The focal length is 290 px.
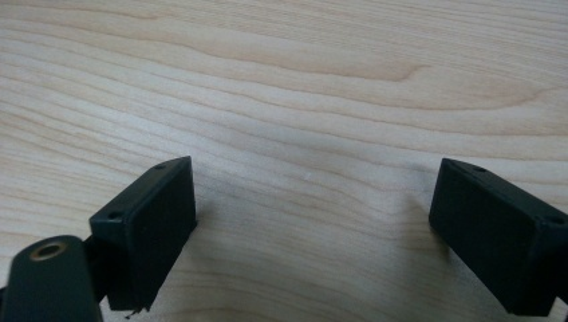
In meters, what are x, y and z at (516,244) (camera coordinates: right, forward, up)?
(0.050, 0.061, -0.018)

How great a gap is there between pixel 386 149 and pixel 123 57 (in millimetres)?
127

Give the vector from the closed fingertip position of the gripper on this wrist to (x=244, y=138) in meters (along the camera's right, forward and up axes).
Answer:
(-0.024, 0.004, 0.015)

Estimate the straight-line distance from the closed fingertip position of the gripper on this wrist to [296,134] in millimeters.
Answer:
18

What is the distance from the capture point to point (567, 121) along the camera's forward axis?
0.391 feet

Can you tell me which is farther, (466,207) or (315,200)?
(315,200)

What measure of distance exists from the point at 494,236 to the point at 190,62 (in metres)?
0.13

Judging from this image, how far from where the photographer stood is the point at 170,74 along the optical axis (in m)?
0.13

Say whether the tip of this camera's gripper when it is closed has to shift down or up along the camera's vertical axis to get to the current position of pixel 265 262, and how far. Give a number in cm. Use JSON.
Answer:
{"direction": "down", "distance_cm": 2.7}

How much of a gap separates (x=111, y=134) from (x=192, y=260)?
2.48 inches

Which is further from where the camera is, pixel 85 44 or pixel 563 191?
pixel 85 44

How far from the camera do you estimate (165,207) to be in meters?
0.07

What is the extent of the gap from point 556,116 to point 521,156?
2.8 cm

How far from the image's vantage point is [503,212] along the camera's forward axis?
64 millimetres

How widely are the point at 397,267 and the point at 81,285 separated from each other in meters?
0.09

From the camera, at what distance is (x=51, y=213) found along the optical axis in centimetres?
10.3

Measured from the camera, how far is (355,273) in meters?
0.09

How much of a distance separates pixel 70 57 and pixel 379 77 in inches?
5.74

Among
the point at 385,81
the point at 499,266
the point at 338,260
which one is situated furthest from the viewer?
the point at 385,81

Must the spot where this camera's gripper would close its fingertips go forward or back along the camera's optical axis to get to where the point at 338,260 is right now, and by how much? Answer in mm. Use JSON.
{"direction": "back", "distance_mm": 17}

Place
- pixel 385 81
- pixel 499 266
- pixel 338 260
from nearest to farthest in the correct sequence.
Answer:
pixel 499 266 → pixel 338 260 → pixel 385 81

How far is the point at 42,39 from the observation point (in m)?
0.14

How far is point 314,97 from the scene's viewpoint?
12.6 cm

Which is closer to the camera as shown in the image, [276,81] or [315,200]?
[315,200]

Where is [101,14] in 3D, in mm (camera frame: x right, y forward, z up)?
(-96, 152, 77)

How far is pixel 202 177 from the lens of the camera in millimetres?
109

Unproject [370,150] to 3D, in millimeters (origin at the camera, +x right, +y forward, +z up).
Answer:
(34, 114, 4)
